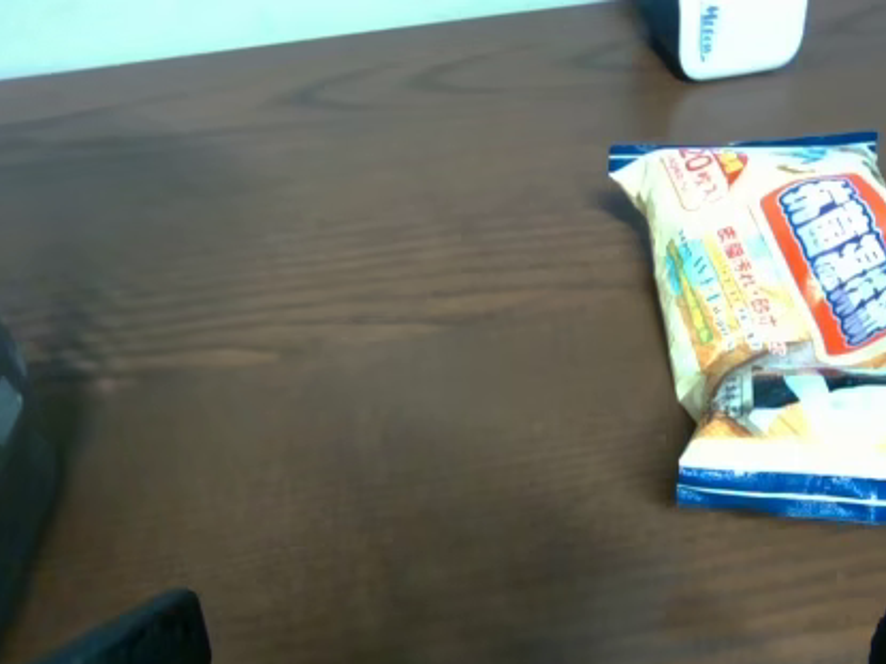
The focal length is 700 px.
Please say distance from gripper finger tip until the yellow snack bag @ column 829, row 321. Approximately 7.8 inches.
